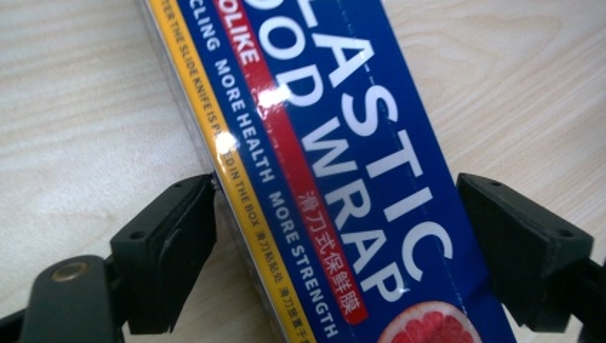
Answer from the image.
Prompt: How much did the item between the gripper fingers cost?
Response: I can't tell its price from the photo.

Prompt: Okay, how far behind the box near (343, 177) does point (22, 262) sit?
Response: 2.5 centimeters

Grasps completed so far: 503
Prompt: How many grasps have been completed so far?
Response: 503 grasps

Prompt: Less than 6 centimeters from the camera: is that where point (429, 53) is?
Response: no

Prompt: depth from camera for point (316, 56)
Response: 7.1 centimeters

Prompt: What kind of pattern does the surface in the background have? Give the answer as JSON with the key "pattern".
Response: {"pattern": "wood grain"}

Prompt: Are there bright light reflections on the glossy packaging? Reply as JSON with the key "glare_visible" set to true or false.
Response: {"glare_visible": true}

